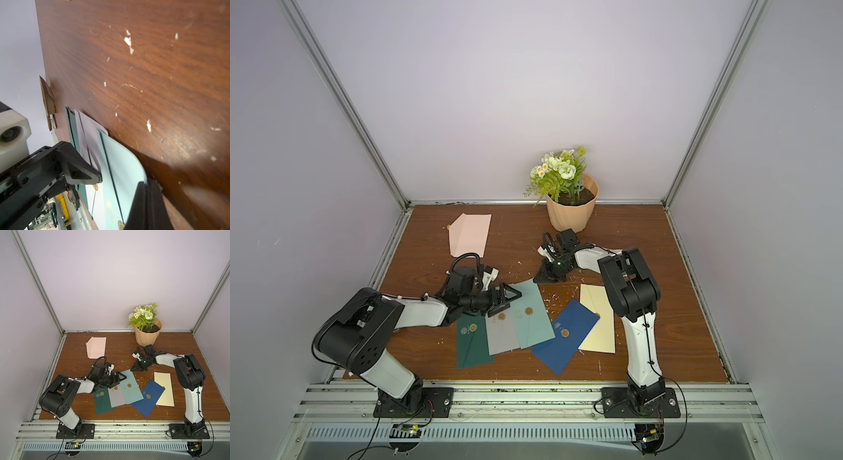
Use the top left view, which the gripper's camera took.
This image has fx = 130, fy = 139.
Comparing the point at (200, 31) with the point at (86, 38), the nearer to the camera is the point at (200, 31).
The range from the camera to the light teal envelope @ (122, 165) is 13 cm.
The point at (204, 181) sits 6 cm from the camera.
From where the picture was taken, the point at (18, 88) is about 59 cm away.
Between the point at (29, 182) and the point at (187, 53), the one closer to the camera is the point at (187, 53).
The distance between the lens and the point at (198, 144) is 6 cm.
